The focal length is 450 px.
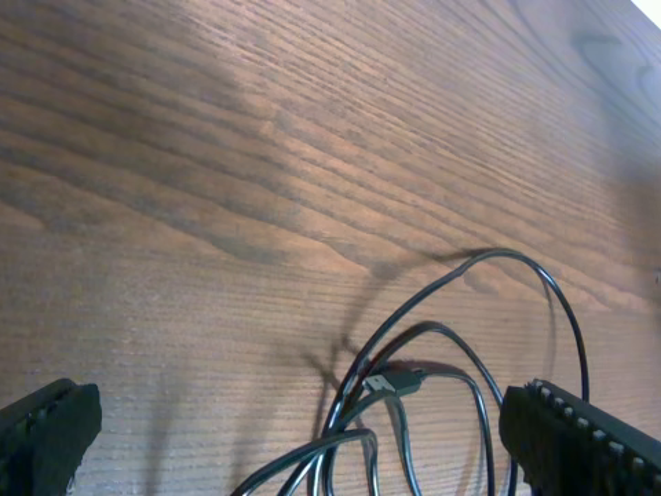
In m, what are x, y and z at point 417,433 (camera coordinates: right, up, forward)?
(0.051, -0.108, 0.265)

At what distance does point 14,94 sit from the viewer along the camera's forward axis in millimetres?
158

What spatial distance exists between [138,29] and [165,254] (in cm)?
9.8

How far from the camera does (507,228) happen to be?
13.27 inches

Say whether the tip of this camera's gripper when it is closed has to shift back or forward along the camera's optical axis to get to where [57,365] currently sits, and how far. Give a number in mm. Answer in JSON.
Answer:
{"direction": "forward", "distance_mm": 63}

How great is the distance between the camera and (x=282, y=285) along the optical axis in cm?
21.9

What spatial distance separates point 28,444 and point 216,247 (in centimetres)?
13.1

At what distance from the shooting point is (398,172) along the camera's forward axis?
0.274 m

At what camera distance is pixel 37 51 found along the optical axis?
16.4cm

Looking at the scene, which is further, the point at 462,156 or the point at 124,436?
the point at 462,156

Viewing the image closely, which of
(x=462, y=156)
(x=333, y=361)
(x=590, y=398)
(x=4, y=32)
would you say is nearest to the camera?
(x=4, y=32)

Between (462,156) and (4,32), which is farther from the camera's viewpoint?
(462,156)

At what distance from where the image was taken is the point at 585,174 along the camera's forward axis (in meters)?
0.418

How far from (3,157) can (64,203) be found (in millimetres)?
25

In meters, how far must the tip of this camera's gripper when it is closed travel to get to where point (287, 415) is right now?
0.129

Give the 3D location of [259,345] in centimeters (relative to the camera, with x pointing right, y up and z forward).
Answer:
(-3.4, -4.6, 20.9)

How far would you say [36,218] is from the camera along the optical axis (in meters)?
0.158

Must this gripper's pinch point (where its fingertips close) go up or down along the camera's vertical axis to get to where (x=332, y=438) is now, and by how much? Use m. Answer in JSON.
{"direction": "down", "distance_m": 0.059}

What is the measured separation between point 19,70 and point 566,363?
1.323 feet

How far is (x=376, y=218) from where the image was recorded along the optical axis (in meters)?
0.260

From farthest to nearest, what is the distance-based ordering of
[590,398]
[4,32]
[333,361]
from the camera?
1. [590,398]
2. [333,361]
3. [4,32]

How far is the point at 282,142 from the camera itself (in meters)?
0.227

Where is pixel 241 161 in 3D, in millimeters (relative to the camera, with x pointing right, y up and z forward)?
(-43, 41, 212)

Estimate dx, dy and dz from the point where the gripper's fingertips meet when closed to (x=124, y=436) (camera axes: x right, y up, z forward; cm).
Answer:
(-7.4, -4.0, 7.5)

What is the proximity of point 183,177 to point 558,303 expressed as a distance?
313mm

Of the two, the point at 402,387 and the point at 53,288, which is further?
the point at 402,387

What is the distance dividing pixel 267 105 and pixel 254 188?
4.4cm
